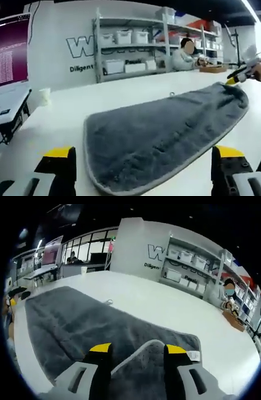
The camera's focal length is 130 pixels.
What's the camera's distance to the paper cup at (44, 94)?
1) 568 mm
2) 864 mm
3) 1315 mm
4) 2001 mm
1
What's the camera's distance to pixel (220, 131)?
1) 413 mm
2) 117 mm
3) 220 mm
3
What's the camera's distance to pixel (99, 136)?
1) 274 mm
2) 396 mm
3) 189 mm
4) 131 mm
1
What's the camera's distance to pixel (129, 5)?
1) 2659 mm
2) 1750 mm
1
What's the camera's distance to pixel (204, 20)?
1) 2036 mm
2) 3862 mm
3) 1073 mm
2
What's the camera's distance to pixel (96, 3)?
1) 6694 mm
2) 3963 mm
3) 2346 mm
4) 11307 mm
3
